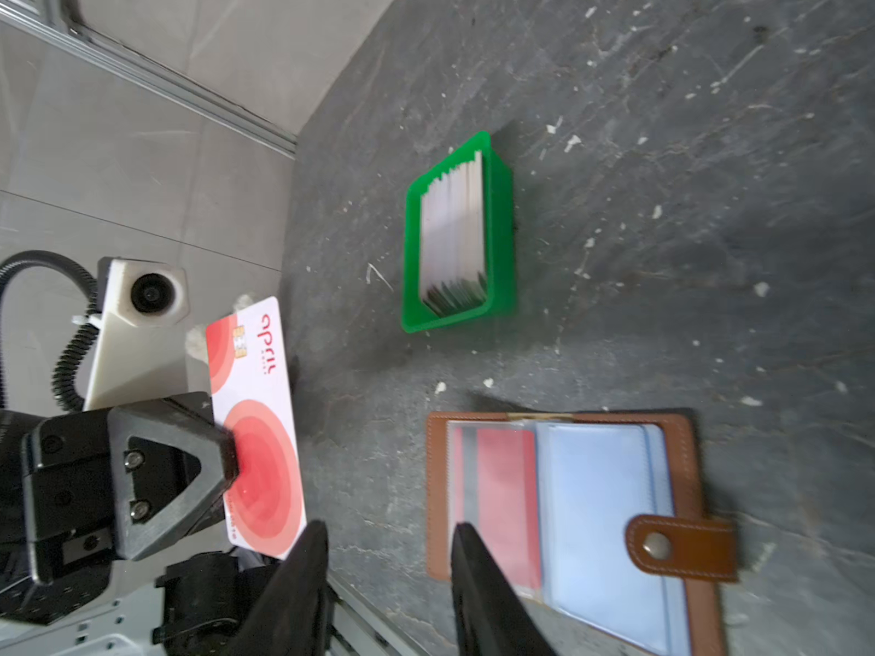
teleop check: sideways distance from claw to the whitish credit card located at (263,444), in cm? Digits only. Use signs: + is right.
-4.5

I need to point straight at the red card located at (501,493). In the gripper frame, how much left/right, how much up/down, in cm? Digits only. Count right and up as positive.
(7.3, -10.6)

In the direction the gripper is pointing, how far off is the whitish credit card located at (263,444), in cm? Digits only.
4.2

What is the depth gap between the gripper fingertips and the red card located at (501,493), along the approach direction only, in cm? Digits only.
10.3

